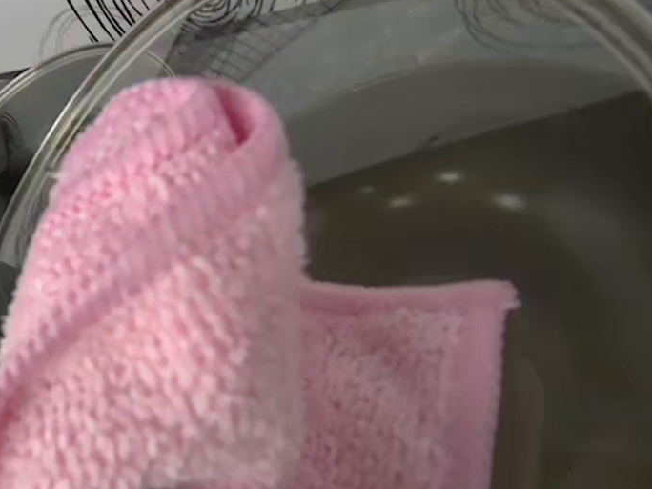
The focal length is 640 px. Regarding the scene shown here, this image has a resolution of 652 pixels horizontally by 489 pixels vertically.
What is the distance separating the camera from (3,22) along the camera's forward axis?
0.717m

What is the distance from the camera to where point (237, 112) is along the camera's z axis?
9.8 cm

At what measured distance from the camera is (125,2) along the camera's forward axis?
2.195ft

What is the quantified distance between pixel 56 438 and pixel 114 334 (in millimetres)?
15

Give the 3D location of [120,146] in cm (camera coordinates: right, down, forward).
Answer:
(-2.9, -1.4, 9.1)

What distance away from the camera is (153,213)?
85mm

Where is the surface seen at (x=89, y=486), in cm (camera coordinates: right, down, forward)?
(-2.8, 2.7, 7.2)

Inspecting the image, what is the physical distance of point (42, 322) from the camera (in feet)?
0.263

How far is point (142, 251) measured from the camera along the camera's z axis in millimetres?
83

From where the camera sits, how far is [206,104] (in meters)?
0.094

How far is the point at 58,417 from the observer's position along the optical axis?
0.249ft

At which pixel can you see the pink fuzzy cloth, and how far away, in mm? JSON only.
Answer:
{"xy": [139, 333], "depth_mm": 82}
